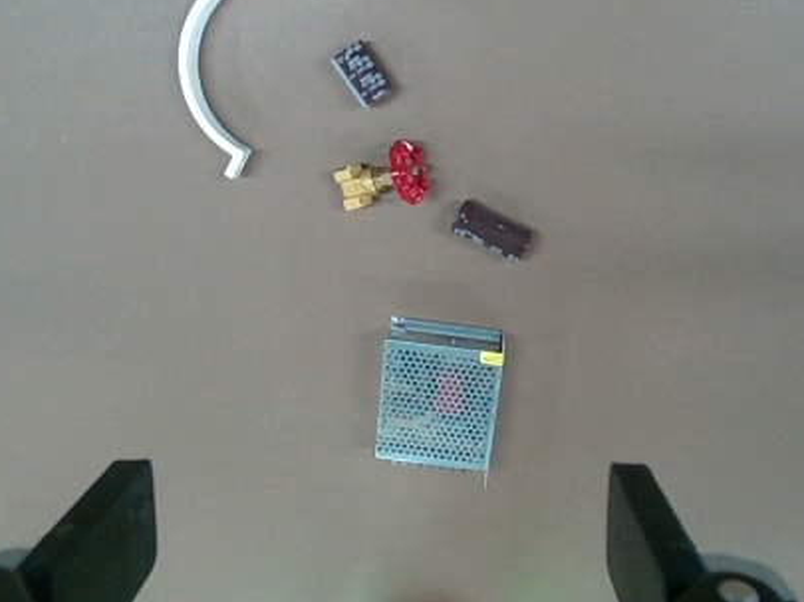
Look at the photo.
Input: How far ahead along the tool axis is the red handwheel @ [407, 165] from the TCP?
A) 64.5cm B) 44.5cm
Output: B) 44.5cm
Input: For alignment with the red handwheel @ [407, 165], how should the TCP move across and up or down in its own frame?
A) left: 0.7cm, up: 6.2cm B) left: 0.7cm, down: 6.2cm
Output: A) left: 0.7cm, up: 6.2cm
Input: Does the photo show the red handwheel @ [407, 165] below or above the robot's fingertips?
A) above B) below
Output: A) above
